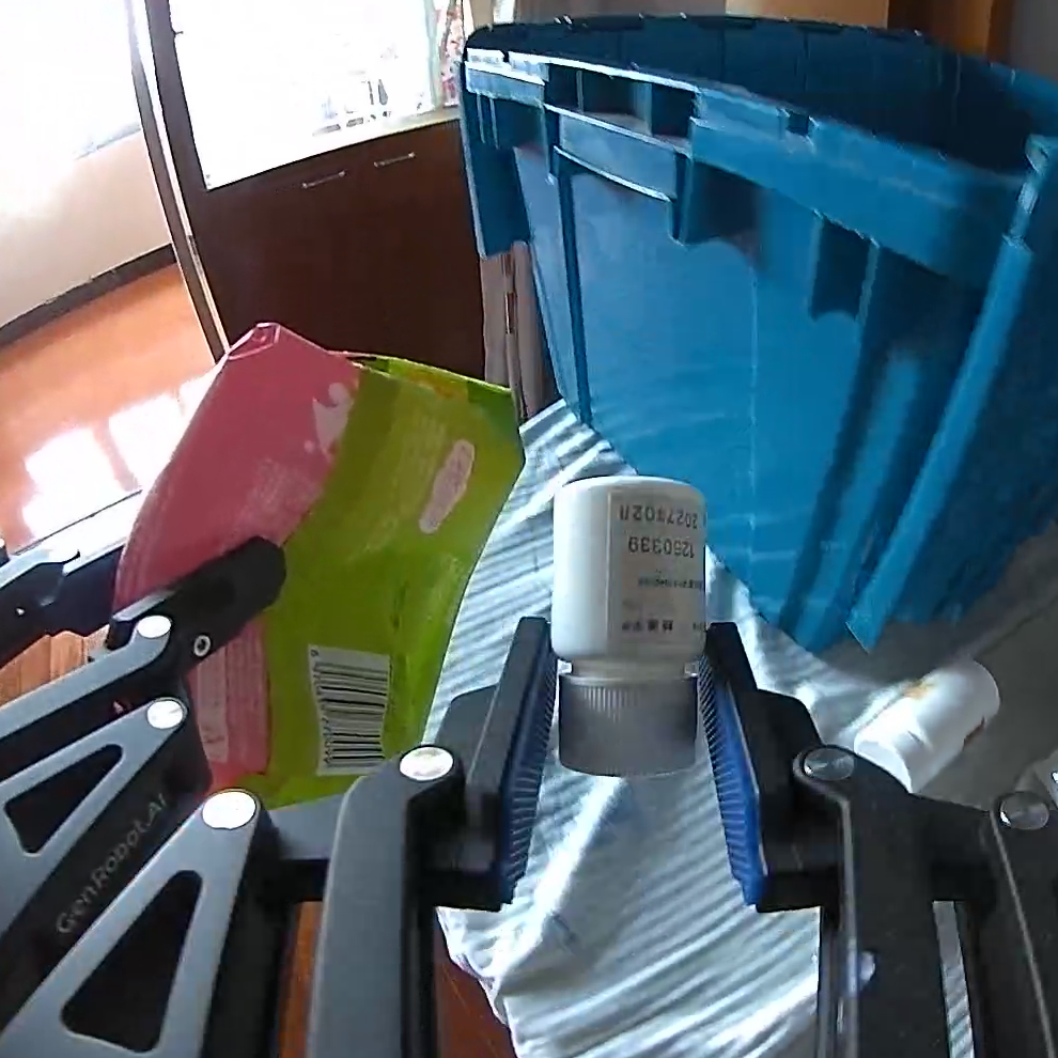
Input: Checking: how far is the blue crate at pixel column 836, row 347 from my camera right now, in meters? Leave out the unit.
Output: 0.220
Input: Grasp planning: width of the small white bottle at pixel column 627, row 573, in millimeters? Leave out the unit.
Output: 26
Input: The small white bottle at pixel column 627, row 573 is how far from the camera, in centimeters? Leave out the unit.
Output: 10.8
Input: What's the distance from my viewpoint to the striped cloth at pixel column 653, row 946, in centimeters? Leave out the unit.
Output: 22.6
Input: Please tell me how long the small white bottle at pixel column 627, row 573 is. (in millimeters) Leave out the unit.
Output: 52
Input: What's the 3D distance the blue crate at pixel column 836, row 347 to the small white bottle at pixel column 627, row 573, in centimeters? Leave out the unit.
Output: 14.8
